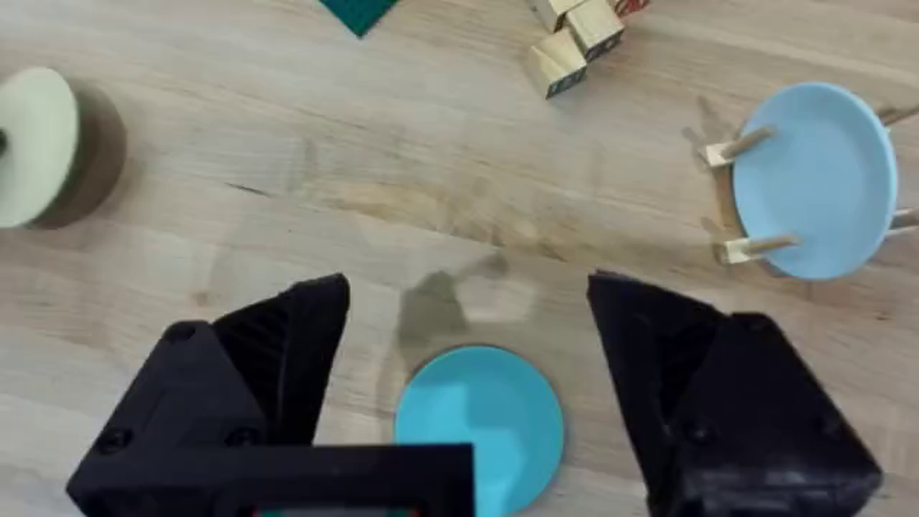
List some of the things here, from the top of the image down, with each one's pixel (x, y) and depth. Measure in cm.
- wooden block: [596, 29], 35.5 cm
- wooden block: [554, 65], 35.4 cm
- light blue plate: [827, 175], 29.2 cm
- light blue plate: [491, 398], 36.1 cm

